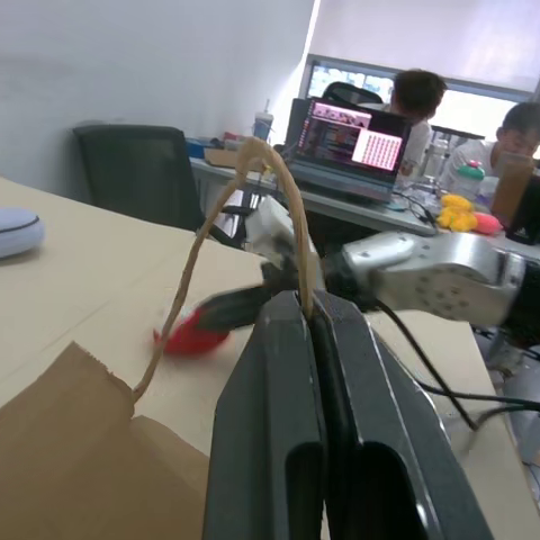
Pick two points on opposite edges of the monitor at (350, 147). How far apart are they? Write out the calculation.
Physical span ≈ 31.9 cm
Edge pixels: (300, 135), (401, 161)
Span in the image = sqrt((401 - 300)^2 + (161 - 135)^2) = 104 px
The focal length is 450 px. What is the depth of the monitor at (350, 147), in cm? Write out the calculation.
Depth = focal length * physical span / span in the image = 450 * 31.9 / 104 = 138.0 cm
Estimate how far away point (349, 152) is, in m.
1.363
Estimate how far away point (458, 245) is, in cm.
34.8
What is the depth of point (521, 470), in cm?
35.2
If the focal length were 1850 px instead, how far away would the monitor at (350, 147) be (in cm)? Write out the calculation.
Depth = focal length * physical span / span in the image = 1850 * 31.9 / 104 = 567.5 cm
